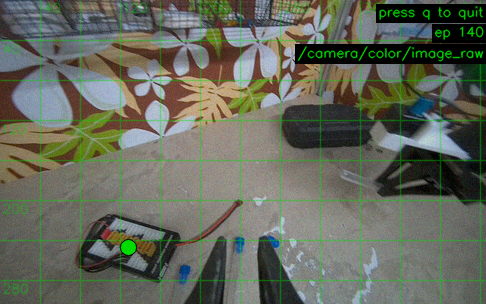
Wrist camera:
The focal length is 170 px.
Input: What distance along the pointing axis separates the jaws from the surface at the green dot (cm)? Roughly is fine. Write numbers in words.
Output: twelve centimetres
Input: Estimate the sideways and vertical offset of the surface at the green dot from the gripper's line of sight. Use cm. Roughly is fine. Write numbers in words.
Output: left eighteen centimetres, then down seventeen centimetres
